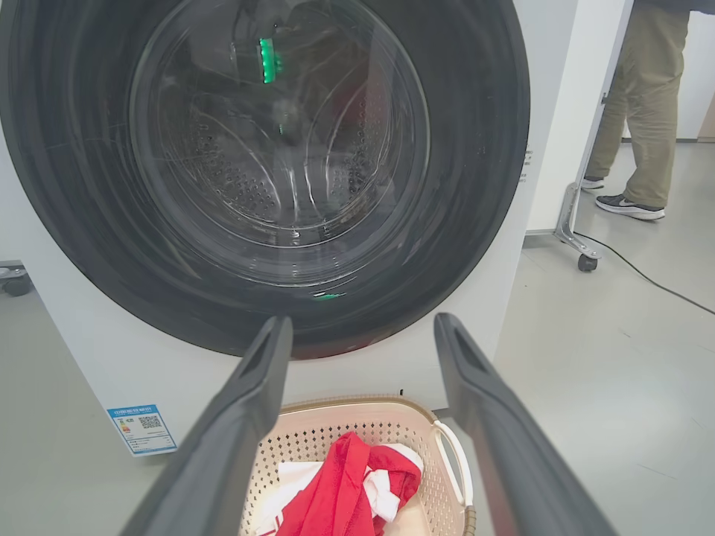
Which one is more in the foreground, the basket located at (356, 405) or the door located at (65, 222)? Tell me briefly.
The door.
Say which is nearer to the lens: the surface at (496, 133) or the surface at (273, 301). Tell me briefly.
Pretty sure it's the surface at (496, 133).
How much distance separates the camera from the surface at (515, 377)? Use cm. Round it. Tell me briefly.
80 cm.
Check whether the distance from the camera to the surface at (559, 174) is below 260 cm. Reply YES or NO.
YES
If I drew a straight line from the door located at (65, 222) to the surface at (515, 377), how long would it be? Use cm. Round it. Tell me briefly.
The distance is about 83 cm.
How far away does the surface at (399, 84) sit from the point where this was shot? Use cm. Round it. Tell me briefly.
I'd estimate 35 cm.
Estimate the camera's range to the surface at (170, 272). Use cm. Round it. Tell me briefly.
It's roughly 38 cm from the lens.
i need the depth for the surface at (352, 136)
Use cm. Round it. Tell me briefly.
Around 39 cm.
